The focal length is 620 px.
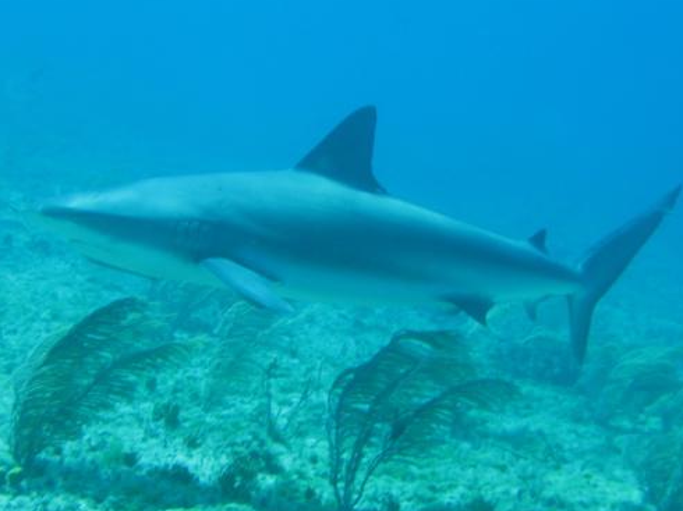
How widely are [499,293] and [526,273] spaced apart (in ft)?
1.23

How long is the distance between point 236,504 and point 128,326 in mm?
2089

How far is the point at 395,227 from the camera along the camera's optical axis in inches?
219

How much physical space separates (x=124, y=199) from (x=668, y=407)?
8.78 m

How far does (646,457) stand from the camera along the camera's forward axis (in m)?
6.91

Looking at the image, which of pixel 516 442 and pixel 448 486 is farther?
pixel 516 442

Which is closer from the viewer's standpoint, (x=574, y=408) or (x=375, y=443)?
(x=375, y=443)

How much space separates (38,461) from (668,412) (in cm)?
886

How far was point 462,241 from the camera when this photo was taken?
5.85m

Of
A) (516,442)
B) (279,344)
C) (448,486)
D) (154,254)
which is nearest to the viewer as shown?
(154,254)

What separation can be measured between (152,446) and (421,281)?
296cm

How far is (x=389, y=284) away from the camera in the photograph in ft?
18.4

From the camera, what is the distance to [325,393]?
8569mm

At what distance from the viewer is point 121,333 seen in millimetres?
5939

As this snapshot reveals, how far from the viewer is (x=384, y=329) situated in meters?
13.5

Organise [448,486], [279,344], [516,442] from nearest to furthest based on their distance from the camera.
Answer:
1. [448,486]
2. [516,442]
3. [279,344]

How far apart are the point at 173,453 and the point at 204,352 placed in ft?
11.5

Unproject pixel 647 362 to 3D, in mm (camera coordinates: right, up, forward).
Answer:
(5239, -1821, 10820)

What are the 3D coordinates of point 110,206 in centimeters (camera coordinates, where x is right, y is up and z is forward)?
(-182, 39, 482)

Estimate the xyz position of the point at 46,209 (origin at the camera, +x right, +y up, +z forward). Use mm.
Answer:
(-2288, 359, 4740)

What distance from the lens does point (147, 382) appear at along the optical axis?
746cm

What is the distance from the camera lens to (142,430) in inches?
247

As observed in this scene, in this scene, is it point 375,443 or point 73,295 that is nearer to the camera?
point 375,443
